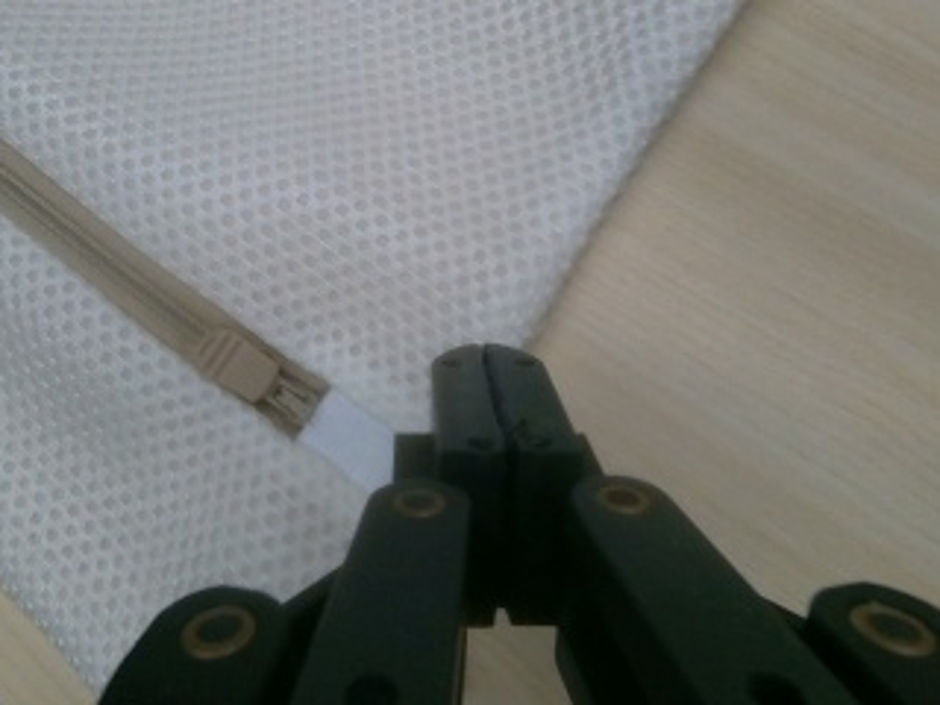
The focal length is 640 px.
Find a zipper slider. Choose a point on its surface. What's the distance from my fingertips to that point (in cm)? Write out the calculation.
Where the fingertips would meet: pixel (472, 389), depth ≈ 11.2 cm
Zipper slider: pixel (233, 362), depth ≈ 13.6 cm
Forward = object depth − fingertip depth = 13.6 − 11.2 = 2.4 cm
Right of the fingertips ≈ -4.9 cm
Down from the fingertips ≈ -0.4 cm
Distance = √(forward² + right² + down²) = √(2.4² + (-4.9)² + (-0.4)²) = 5.5 cm
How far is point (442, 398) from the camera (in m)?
0.09
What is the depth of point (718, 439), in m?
0.12
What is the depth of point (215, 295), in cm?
13.9
